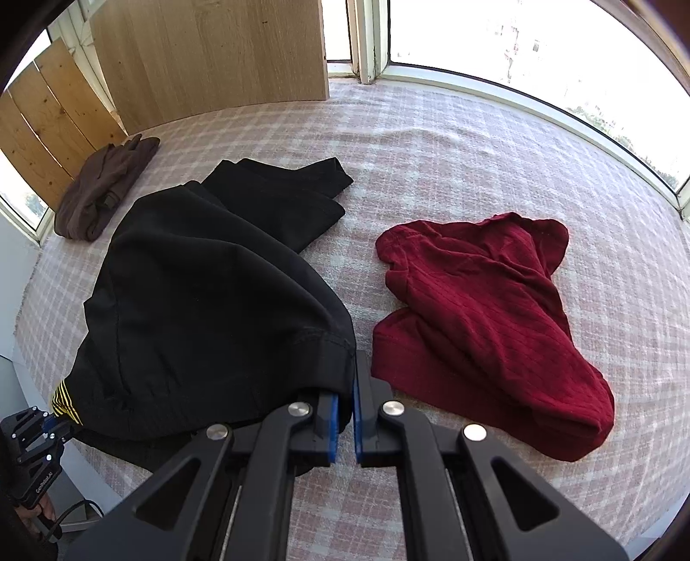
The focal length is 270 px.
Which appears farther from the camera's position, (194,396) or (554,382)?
(194,396)

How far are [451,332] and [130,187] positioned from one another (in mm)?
479

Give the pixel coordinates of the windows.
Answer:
(538, 43)

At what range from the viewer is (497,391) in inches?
5.68

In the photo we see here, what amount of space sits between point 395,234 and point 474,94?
0.361 metres

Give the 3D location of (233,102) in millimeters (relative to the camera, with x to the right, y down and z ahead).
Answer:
(-196, -328, 352)

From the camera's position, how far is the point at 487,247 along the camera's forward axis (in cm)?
18.8

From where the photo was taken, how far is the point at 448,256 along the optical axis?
7.29 inches

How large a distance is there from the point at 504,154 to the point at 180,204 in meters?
0.373

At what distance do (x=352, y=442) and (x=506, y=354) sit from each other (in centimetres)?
11.7

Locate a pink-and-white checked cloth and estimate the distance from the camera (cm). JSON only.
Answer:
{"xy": [453, 143], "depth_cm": 27.2}

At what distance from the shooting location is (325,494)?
0.486 feet

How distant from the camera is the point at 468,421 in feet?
0.521

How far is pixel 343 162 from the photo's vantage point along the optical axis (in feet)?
0.876

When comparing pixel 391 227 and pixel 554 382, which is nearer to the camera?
pixel 554 382

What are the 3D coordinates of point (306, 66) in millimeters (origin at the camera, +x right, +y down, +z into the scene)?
(-57, -325, 284)

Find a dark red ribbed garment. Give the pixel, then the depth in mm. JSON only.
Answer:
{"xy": [483, 319], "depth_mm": 154}

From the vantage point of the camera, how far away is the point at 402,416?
0.242ft

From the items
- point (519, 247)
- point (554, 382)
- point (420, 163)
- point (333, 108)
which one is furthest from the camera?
point (333, 108)

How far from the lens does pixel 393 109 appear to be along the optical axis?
0.309 meters
